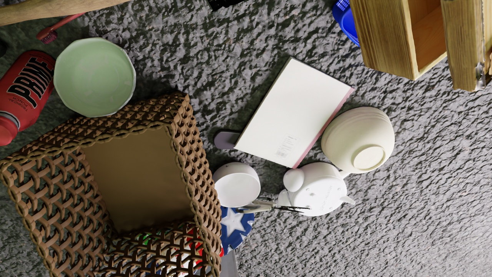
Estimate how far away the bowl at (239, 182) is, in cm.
74.5
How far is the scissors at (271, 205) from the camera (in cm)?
74.8
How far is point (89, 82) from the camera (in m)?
0.512
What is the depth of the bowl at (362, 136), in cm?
71.7
